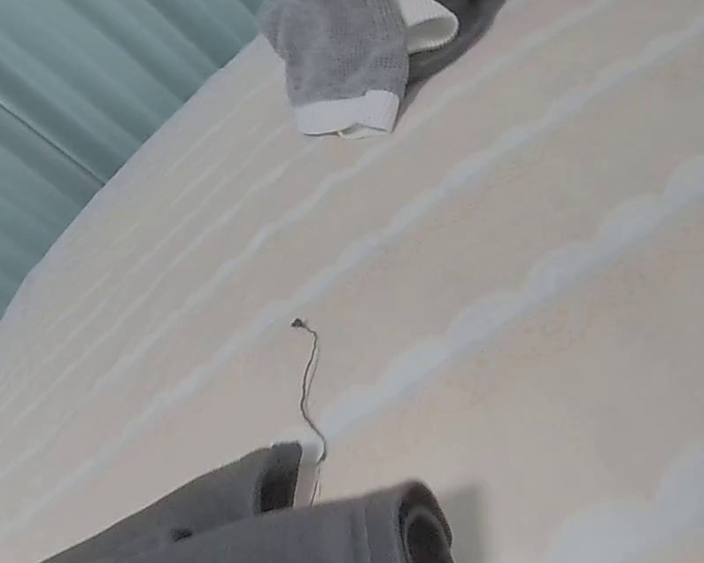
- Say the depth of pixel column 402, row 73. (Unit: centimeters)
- 28.3 cm.
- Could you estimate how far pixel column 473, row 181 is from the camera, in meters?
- 0.199 m.
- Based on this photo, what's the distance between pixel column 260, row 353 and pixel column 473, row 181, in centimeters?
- 12.1 cm.
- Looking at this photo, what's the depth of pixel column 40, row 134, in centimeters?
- 143.0 cm.
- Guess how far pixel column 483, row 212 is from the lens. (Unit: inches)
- 7.2 in.
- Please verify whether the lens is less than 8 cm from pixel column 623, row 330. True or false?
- False.
